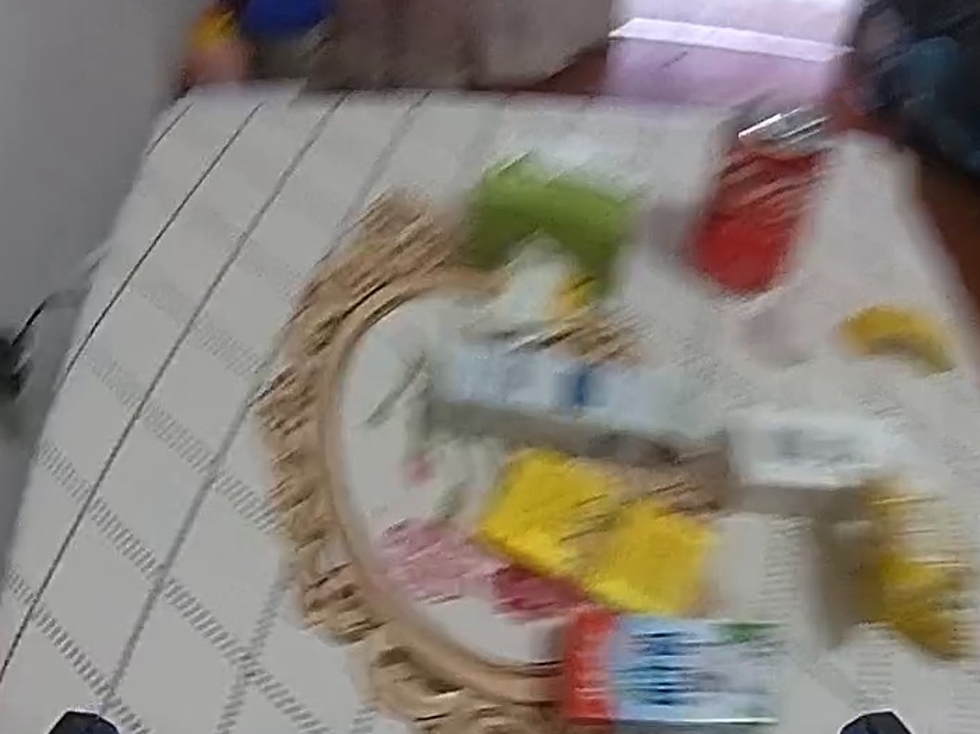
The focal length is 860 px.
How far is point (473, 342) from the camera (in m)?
0.471
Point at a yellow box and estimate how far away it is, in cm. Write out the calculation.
Pixel: (581, 530)
Edges: (490, 489), (706, 580)
Span in pixels = √((706 - 490)² + (580 - 489)²) = 234 px
Actual span ≈ 11.2 cm
Depth = focal length × actual span / span in pixels = 860 × 11.2 / 234 = 41.2 cm
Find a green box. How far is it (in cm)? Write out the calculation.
Pixel: (553, 221)
Edges: (465, 204), (629, 244)
Span in pixels = √((629 - 465)² + (244 - 204)²) = 169 px
Actual span ≈ 9.2 cm
Depth = focal length × actual span / span in pixels = 860 × 9.2 / 169 = 46.8 cm
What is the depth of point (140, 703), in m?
0.355
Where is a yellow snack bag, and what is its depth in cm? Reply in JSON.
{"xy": [916, 563], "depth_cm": 35.4}
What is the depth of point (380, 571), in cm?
39.6
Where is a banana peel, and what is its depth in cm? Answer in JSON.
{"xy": [898, 339], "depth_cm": 48.6}
